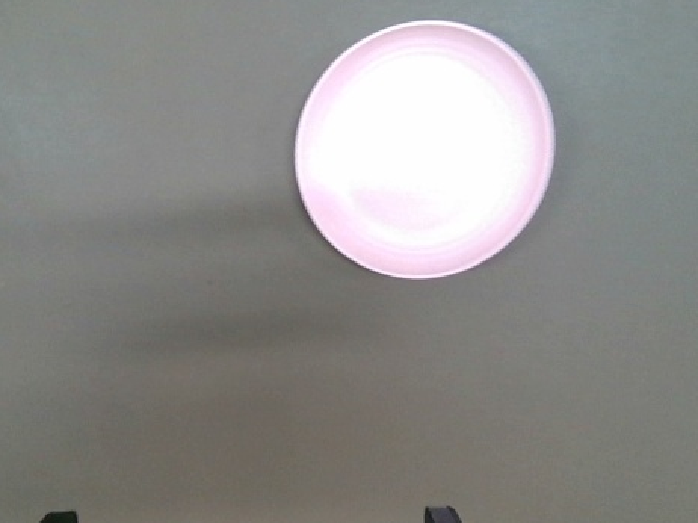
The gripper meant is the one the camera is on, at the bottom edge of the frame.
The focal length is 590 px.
what in-plane offset gets the end effector aligned with the pink plate @ (426, 148) in the wrist cam view
123mm right; 149mm up
Advance the TCP 200mm along its approach direction: would it remain short of the pink plate @ (426, 148)?
Yes
